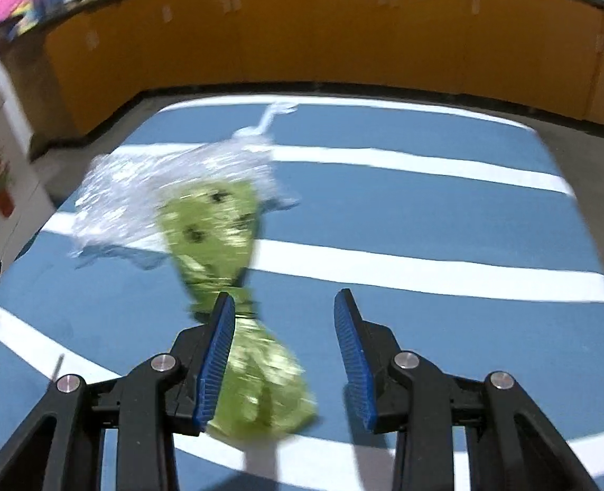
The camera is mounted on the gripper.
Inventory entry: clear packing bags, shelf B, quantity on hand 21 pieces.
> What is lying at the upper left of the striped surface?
Crumpled clear plastic
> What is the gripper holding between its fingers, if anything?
Nothing, its fingers are apart
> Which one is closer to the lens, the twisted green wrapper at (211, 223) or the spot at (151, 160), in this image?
The twisted green wrapper at (211, 223), by the look of it.
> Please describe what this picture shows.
An open black gripper with blue pads reaches over a blue and white striped surface where a twisted green wrapper and crumpled clear plastic lie, with orange-brown cabinets behind.
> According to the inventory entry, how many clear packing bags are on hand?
There are 21 pieces on hand.
